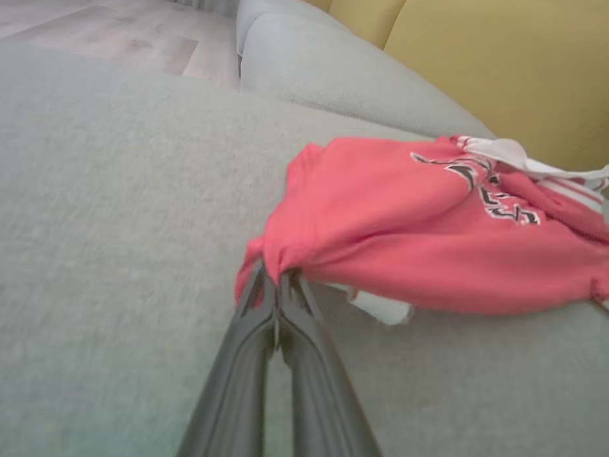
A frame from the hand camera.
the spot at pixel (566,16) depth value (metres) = 0.747
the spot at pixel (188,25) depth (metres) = 2.309
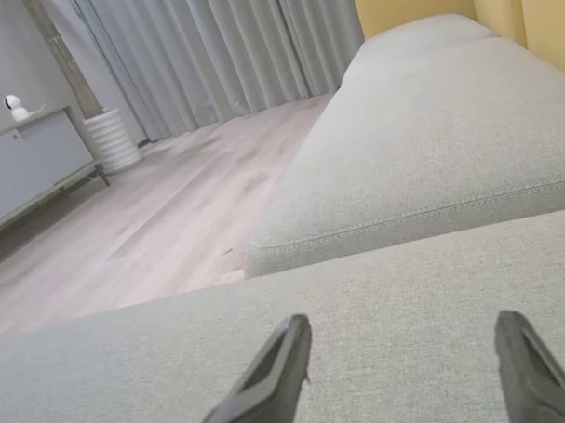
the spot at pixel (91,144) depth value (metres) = 3.226
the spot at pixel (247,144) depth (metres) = 2.947
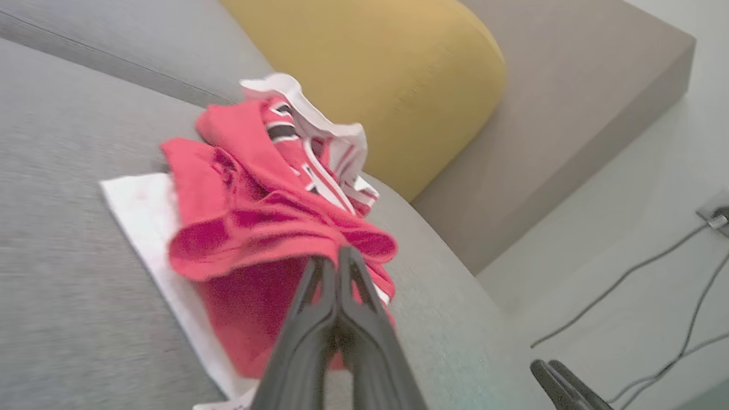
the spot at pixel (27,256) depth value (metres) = 0.127
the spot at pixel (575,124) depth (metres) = 0.730
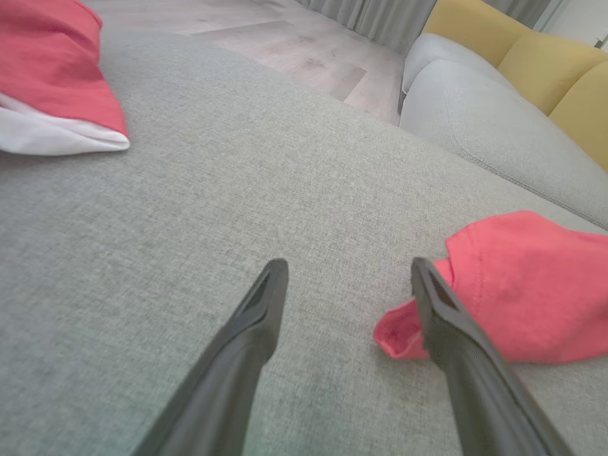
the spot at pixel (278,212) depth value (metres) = 0.178
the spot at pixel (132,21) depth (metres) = 1.361
